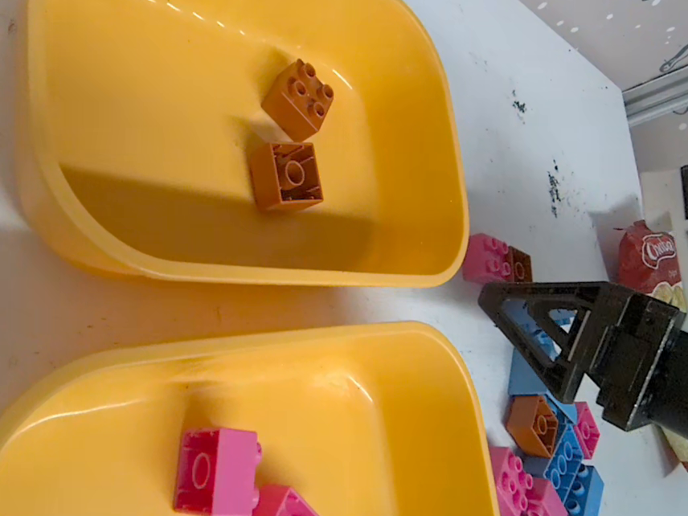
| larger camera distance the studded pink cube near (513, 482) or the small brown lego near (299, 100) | the studded pink cube |
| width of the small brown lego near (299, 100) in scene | 0.036 meters |
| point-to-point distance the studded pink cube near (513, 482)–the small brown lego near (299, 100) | 0.276 meters |
